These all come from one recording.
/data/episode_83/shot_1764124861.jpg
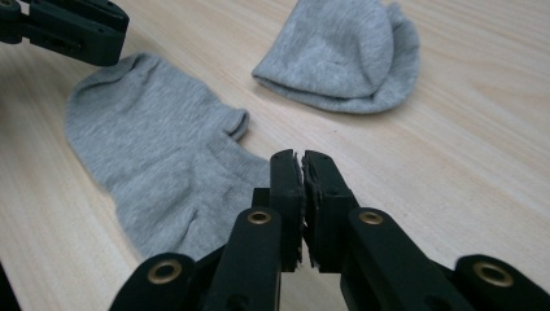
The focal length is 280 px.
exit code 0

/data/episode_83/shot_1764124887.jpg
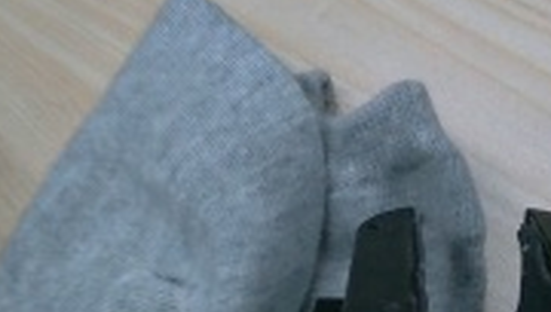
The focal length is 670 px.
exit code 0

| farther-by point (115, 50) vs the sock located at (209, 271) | 86 millimeters |
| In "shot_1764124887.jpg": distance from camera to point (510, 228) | 127 millimeters |
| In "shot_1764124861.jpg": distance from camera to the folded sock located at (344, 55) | 164 millimeters |
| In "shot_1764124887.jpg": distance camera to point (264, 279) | 97 millimeters |
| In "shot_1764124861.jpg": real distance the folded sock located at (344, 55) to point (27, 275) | 196 millimeters |
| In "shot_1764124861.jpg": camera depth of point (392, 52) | 154 millimeters |
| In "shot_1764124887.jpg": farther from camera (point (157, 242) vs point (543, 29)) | point (543, 29) |
